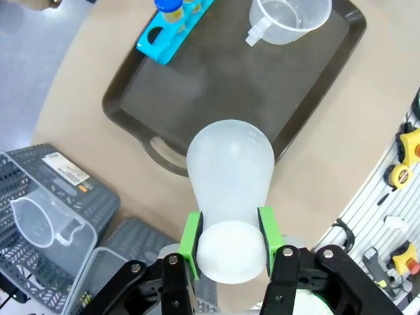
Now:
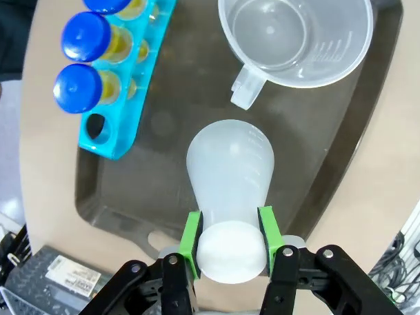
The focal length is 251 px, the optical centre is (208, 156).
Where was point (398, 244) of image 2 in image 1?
[349, 243]
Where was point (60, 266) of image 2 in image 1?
[56, 158]
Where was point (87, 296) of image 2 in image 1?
[75, 185]
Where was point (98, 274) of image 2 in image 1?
[87, 176]
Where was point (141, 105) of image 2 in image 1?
[184, 39]
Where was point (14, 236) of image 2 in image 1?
out of view
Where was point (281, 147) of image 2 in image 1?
[266, 94]
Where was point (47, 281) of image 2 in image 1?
[43, 163]
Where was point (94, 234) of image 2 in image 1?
[101, 135]
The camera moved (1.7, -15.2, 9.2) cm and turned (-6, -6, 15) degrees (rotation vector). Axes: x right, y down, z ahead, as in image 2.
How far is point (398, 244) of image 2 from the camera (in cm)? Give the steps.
Same point in image 1: (349, 243)
Lens distortion: too large to triangulate
Estimated depth: about 46.0 cm
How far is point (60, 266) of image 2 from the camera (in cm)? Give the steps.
Same point in image 1: (56, 158)
Lens distortion: too large to triangulate
Estimated depth: about 33.3 cm
